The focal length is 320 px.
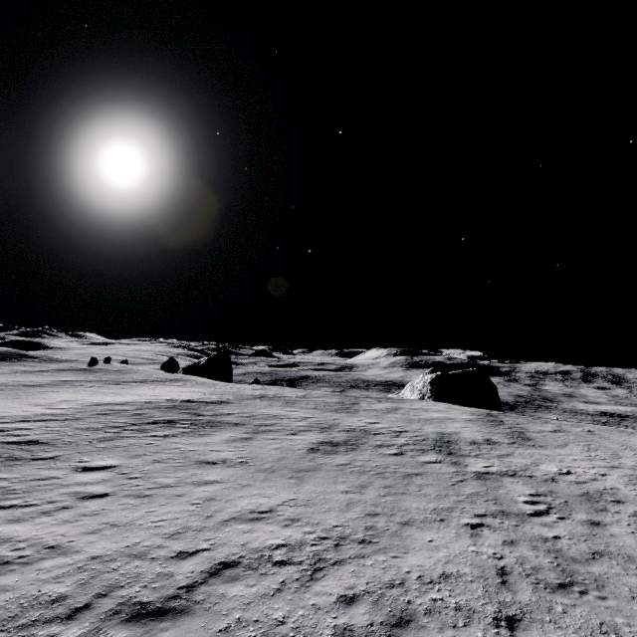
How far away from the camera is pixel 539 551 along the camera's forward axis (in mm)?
9148

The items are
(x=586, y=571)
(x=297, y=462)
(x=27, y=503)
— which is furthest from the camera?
(x=297, y=462)

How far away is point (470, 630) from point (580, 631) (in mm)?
2280

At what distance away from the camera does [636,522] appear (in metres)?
11.5

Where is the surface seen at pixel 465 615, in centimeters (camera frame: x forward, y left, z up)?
(657, -303, -613)

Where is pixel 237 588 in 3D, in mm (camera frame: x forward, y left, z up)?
(6926, 1764, -5876)

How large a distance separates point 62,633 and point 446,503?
11.5m

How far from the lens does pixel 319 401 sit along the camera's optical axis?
37.0 m

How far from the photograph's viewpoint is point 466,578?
775 centimetres

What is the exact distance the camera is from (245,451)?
17.2 m

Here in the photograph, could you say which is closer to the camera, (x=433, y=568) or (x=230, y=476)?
(x=433, y=568)

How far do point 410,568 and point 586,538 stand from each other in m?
6.53

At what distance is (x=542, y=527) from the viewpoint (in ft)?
35.1

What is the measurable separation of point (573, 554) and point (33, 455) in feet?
69.0

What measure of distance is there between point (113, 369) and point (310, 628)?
62243mm

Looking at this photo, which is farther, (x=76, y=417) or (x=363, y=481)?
(x=76, y=417)

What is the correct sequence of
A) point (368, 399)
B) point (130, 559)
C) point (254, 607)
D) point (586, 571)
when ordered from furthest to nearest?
point (368, 399) > point (586, 571) > point (130, 559) > point (254, 607)

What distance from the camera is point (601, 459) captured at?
19625mm

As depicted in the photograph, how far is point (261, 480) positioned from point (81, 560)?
22.0 ft

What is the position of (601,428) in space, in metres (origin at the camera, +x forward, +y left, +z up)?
(30.06, -26.73, -10.38)

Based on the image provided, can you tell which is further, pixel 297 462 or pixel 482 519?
pixel 297 462

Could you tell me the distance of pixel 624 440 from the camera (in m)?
25.1

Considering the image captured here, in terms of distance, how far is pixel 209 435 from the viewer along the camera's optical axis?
19.9 m
